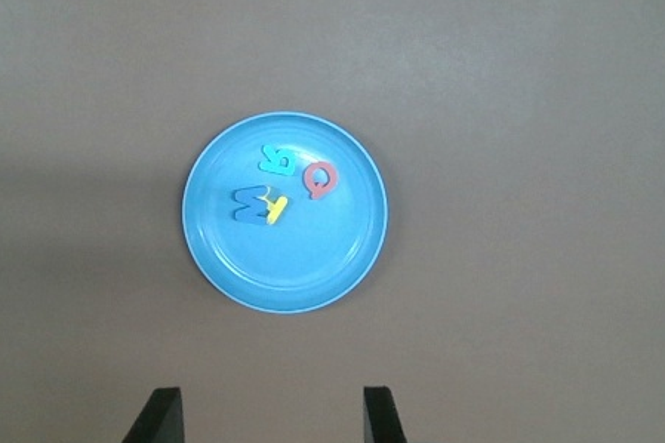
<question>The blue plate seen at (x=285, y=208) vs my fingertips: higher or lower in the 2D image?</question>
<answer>The blue plate seen at (x=285, y=208) is higher in the 2D image.</answer>
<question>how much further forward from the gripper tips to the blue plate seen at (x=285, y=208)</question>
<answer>409 millimeters ahead.</answer>
